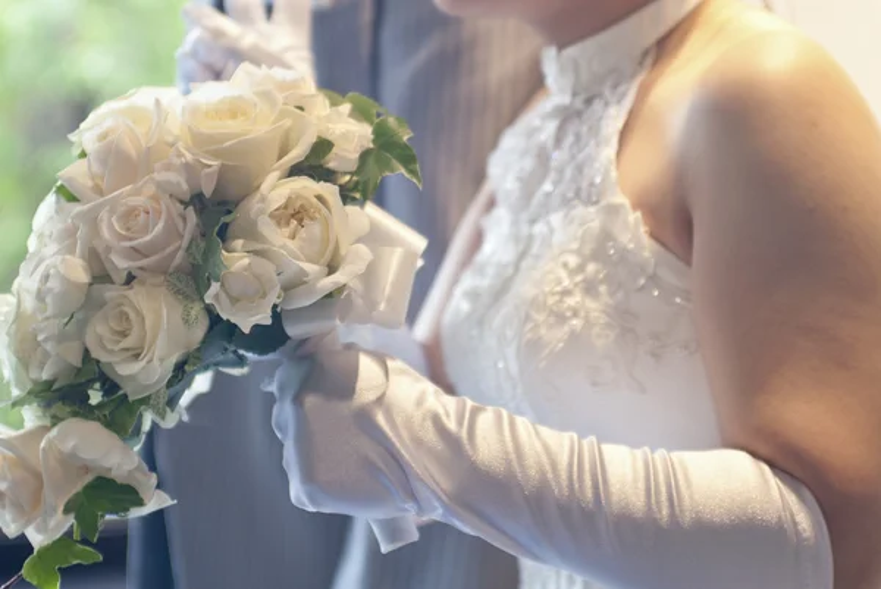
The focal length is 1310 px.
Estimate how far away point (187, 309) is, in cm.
73.1
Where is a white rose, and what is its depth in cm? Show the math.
Pixel: (81, 467)
Endpoints: (25, 530), (135, 453)
Size in the image = √((135 - 25)² + (530 - 453)²) = 134 px
Real size ≈ 7.5 cm
Depth = focal length × real size / size in the image = 1310 × 7.5 / 134 = 73.3 cm
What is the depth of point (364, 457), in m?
0.81
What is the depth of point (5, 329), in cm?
74.7
